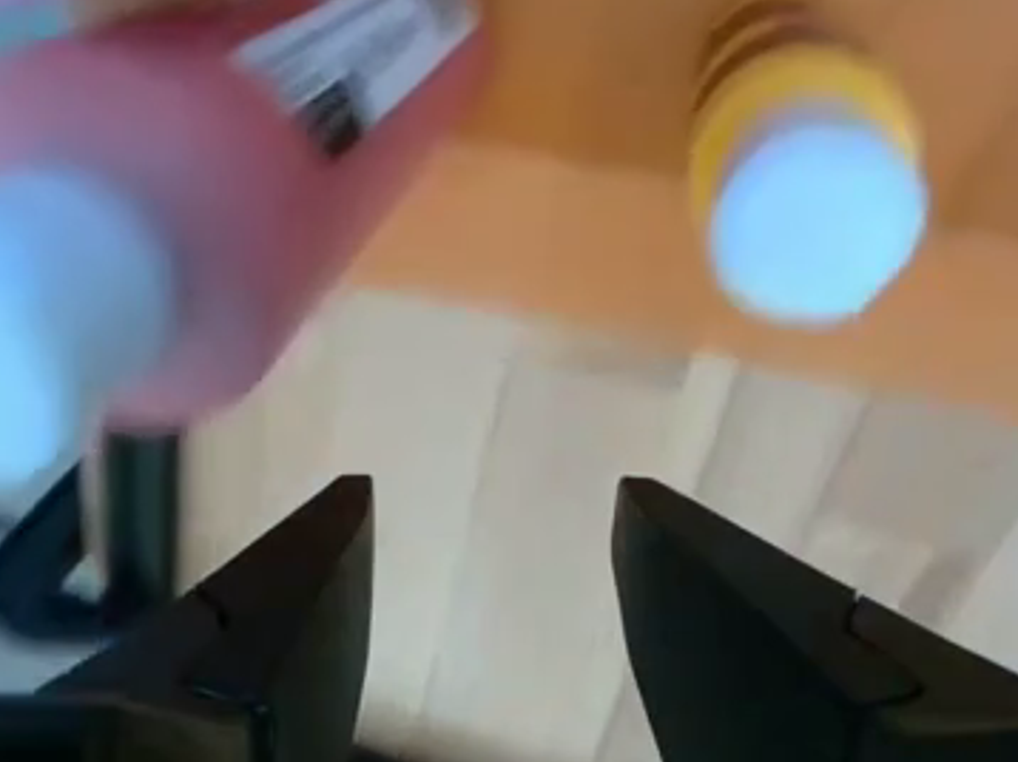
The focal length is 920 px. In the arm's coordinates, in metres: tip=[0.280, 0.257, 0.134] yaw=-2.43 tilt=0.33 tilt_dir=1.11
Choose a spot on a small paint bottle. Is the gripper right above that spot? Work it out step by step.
Small paint bottle: pixel (180, 152)
Where the gripper would land: (619, 184)
Error right in the image ≈ -0.036 m
Error up in the image ≈ 0.041 m
Image right, in the arm's axes = (cos(yaw), sin(yaw)) = (cos(-2.43), sin(-2.43)) = (-0.757, -0.653)
Image up, in the arm's axes = (-sin(yaw), cos(yaw)) = (0.653, -0.757)
Move = error right × image right + error up × image up = -0.036 × (-0.757, -0.653) + 0.041 × (0.653, -0.757) = (0.054, -0.008) m
New position = tip + move = (0.280, 0.257) + (0.054, -0.008) = (0.334, 0.249) m
Length of the move = √(0.054² + (-0.008)²) = 0.055 m
Lined up (within 0.02 m)? 0.055 ≥ 0.02, so no
